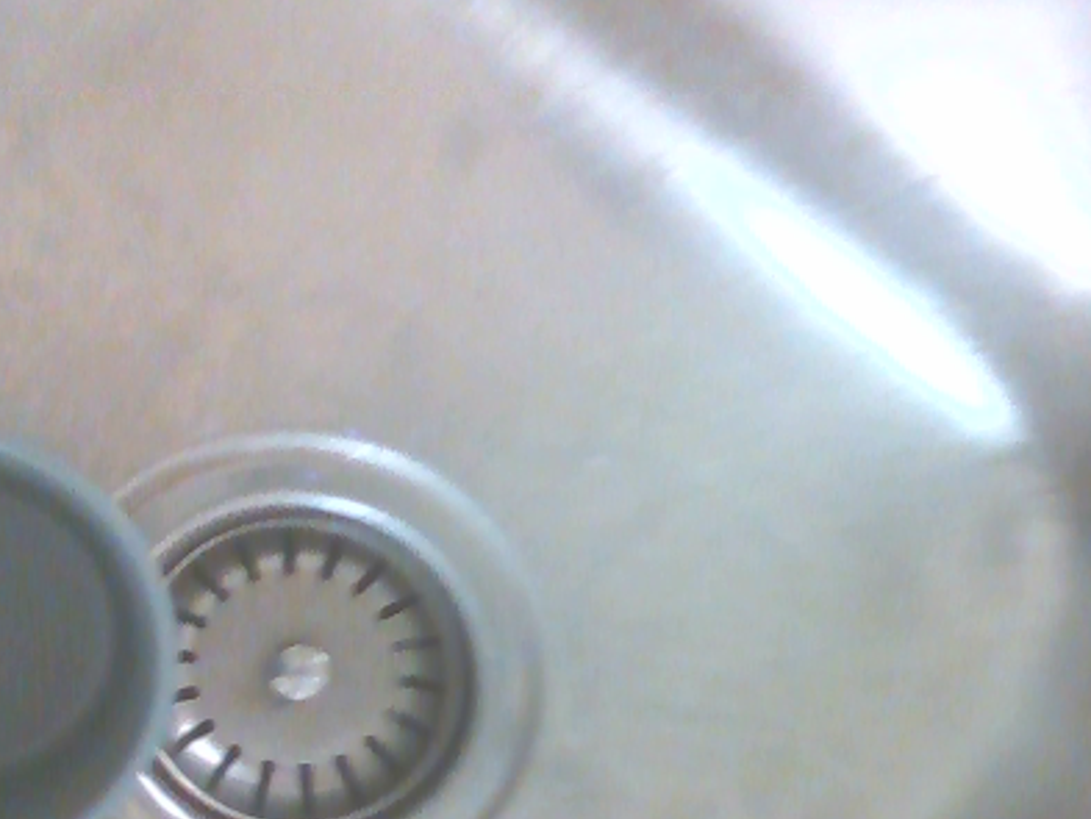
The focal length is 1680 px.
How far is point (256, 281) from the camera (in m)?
0.399
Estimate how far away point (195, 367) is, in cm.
39.7
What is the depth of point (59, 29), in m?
0.383
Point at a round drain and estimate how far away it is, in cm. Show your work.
Pixel: (323, 645)
Edge pixels: (180, 670), (471, 683)
Span in the image = sqrt((471 - 180)^2 + (683 - 670)^2) = 291 px
Physical span ≈ 6.9 cm
Distance = focal length * physical span / span in the image = 1680 * 6.9 / 291 = 39.8 cm
